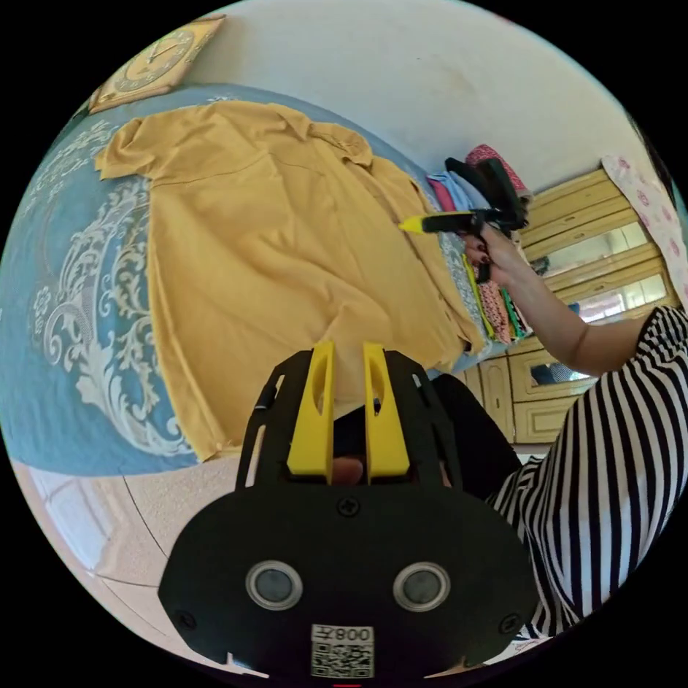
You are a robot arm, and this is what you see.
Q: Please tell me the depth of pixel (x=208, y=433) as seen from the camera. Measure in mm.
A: 170 millimetres.
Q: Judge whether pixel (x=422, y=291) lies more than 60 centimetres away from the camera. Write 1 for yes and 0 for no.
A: 0
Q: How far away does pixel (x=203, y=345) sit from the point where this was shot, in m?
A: 0.187 metres.
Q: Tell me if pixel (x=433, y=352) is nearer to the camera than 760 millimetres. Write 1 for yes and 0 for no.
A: 1
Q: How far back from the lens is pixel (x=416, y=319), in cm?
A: 38.7 centimetres.
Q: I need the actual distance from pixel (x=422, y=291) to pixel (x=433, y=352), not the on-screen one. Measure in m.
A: 0.152 metres.
